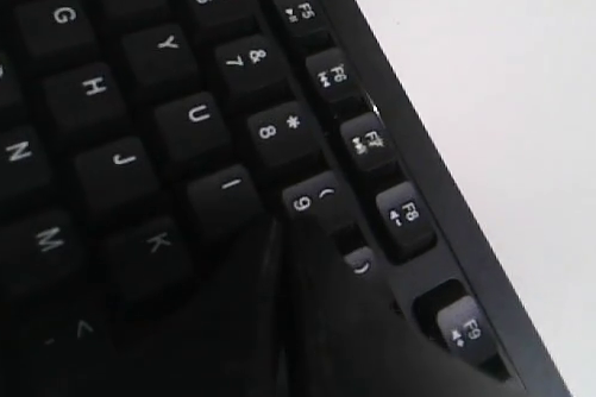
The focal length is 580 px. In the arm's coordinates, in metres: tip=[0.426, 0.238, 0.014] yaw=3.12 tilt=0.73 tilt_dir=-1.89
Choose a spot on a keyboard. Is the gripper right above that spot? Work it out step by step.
Keyboard: at (143, 67)
Going straight down, the gripper lands at: (275, 292)
Offset right in the image ~ -0.032 m
Offset up in the image ~ 0.049 m
Image right, in the arm's axes = (cos(yaw), sin(yaw)) = (cos(3.12), sin(3.12)) = (-1.000, 0.022)
Image up, in the arm's axes = (-sin(yaw), cos(yaw)) = (-0.022, -1.000)
Move = offset right * image right + offset up * image up = -0.032 * (-1.000, 0.022) + 0.049 * (-0.022, -1.000) = (0.031, -0.050) m
Target = tip + move = (0.426, 0.238) + (0.031, -0.050) = (0.457, 0.188) m
Length of the move = sqrt(0.031**2 + (-0.050)**2) = 0.059 m
Lined up (within 0.02 m)? 0.059 >= 0.02, so no
